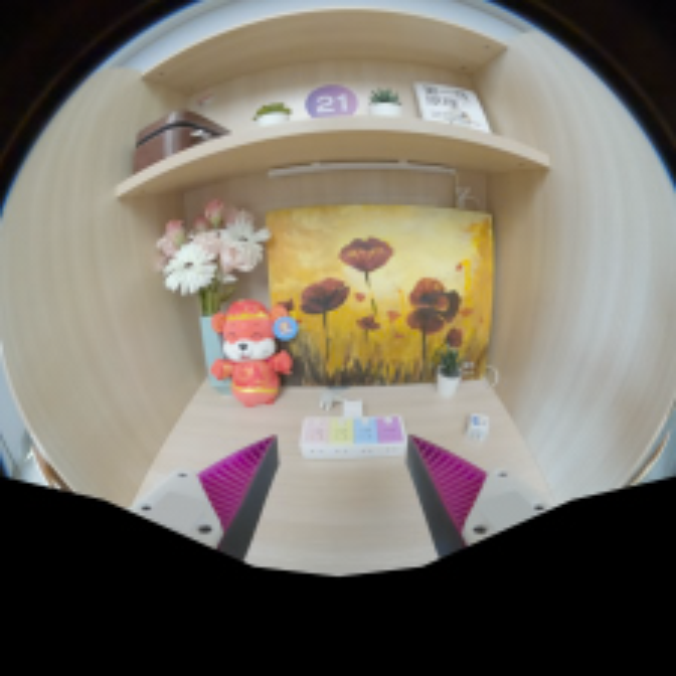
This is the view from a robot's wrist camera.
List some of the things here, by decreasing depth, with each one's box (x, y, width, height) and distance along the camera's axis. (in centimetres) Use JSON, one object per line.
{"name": "small potted plant", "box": [435, 344, 27, 54], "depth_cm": 54.8}
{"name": "yellow poppy flower painting", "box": [266, 205, 229, 181], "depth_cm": 54.3}
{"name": "blue flower vase", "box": [199, 317, 33, 78], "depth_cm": 54.0}
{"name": "red plush bear toy", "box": [211, 299, 82, 108], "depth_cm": 51.8}
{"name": "small white cube", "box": [344, 398, 18, 18], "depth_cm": 49.6}
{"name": "pink and white flower bouquet", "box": [157, 199, 115, 118], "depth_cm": 44.1}
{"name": "white pill organizer box", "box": [299, 416, 108, 43], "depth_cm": 43.3}
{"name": "small white cube", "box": [465, 413, 24, 28], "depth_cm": 42.9}

